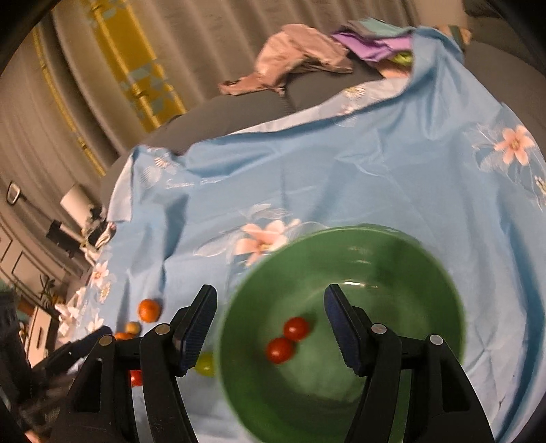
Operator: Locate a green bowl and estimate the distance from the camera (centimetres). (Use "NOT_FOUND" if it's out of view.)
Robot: (x=427, y=269), 15.6 centimetres
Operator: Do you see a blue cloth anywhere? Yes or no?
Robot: yes
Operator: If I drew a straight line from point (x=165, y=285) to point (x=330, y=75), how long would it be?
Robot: 61.8 centimetres
